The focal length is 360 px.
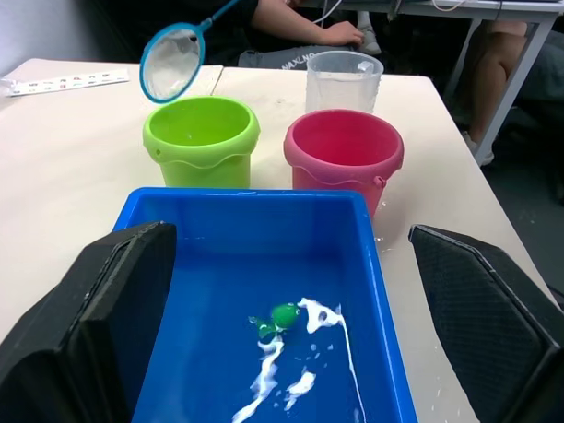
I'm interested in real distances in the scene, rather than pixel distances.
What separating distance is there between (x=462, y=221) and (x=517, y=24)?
3.182 ft

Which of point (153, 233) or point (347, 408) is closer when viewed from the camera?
point (153, 233)

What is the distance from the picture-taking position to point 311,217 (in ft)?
0.99

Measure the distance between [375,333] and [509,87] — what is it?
3.648 feet

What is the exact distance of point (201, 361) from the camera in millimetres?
256

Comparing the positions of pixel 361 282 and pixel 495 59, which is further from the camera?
pixel 495 59

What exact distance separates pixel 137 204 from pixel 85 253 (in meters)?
0.24

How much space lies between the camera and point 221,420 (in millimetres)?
226

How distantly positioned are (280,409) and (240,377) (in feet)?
0.11

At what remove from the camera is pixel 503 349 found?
0.06 metres

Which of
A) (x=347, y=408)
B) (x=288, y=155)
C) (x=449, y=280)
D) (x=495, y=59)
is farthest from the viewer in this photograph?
(x=495, y=59)

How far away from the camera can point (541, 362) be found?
0.06 metres

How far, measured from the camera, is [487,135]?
1162mm

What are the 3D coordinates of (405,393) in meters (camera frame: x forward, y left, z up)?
(0.177, -0.062, -0.091)

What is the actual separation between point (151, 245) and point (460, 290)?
6.6cm

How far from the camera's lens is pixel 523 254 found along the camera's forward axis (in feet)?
1.12

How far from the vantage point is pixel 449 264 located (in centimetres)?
8.0

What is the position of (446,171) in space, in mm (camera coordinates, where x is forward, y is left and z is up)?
(455, -209, 50)

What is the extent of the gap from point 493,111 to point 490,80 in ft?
0.32

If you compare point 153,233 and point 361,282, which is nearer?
point 153,233

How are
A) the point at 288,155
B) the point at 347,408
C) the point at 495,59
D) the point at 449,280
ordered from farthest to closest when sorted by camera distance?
the point at 495,59, the point at 288,155, the point at 347,408, the point at 449,280

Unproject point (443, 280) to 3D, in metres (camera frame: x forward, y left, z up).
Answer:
(0.082, -0.037, -0.016)

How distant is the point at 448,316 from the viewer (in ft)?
0.26
